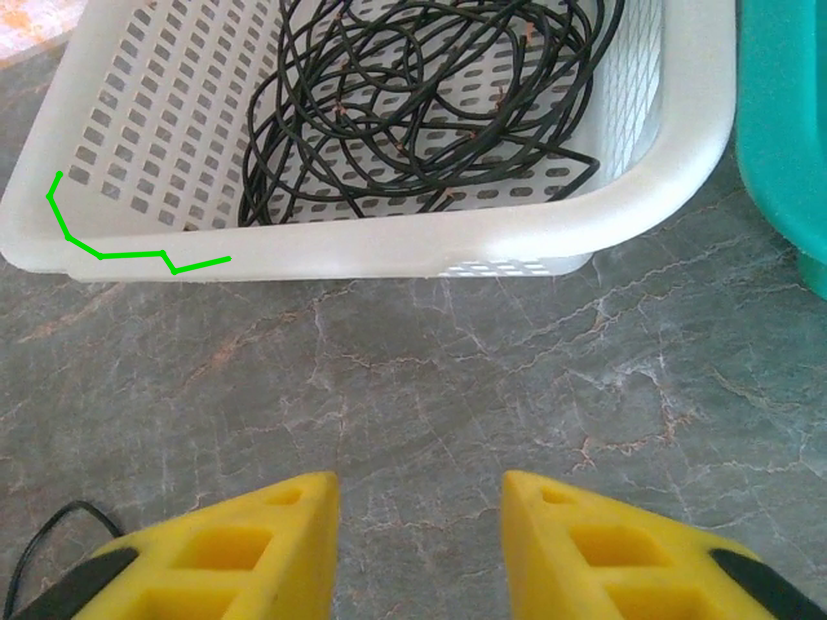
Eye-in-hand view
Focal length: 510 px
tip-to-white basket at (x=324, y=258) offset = left: 26 millimeters, up: 24 millimeters, forward: 59 millimeters
